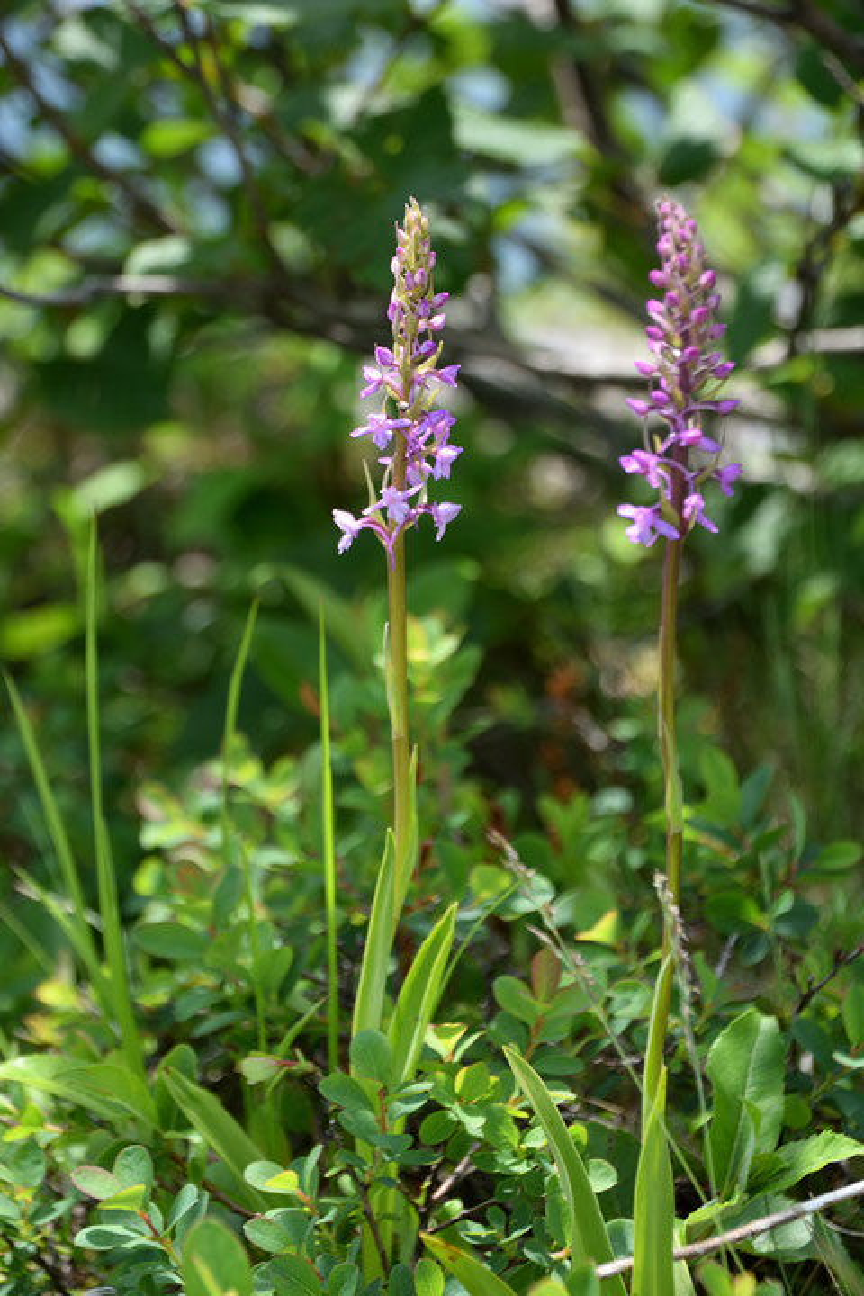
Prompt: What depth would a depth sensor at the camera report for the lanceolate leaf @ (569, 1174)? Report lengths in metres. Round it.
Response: 0.35

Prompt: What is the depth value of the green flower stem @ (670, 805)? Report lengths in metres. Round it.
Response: 0.37

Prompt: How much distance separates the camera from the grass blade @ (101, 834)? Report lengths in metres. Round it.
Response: 0.44

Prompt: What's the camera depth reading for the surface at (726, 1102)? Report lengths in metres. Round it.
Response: 0.39

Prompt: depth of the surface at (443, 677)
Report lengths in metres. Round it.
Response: 0.53

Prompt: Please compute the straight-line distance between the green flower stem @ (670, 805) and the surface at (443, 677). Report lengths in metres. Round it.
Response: 0.17

